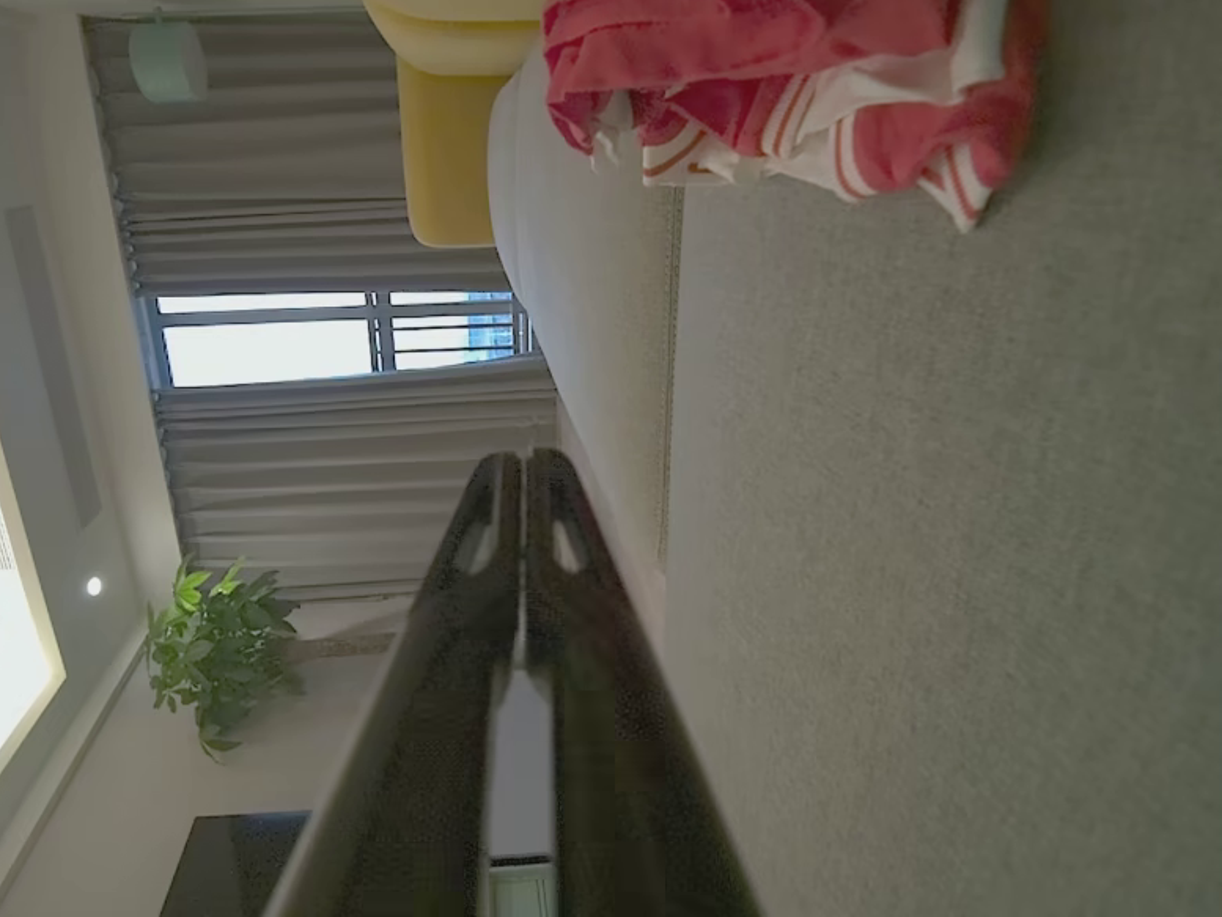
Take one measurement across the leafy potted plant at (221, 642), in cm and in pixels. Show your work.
Actual size: about 73.2 cm
Opposite edges: (218, 579), (228, 748)
Apparent size = sqrt((228 - 218)^2 + (748 - 579)^2) = 169 px
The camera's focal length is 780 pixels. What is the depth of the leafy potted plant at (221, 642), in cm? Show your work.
Depth = focal length * actual size / apparent size = 780 * 73.2 / 169 = 337.8 cm
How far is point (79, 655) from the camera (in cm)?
361.5
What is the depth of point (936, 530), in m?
0.179
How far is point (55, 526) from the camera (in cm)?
346.7
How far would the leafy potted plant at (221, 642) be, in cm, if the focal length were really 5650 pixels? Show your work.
Depth = focal length * actual size / apparent size = 5650 * 73.2 / 169 = 2447.2 cm
